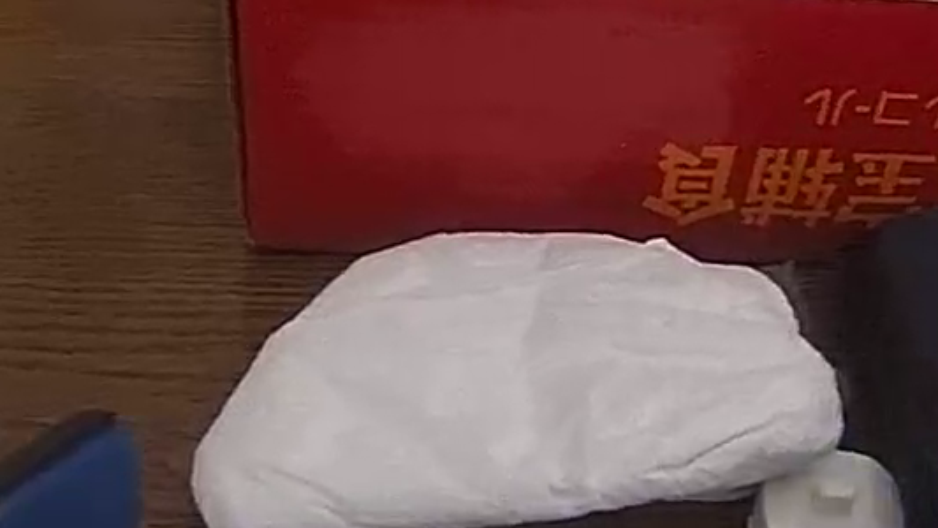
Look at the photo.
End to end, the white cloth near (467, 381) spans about 10.8 centimeters.
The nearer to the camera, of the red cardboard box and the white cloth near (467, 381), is the white cloth.
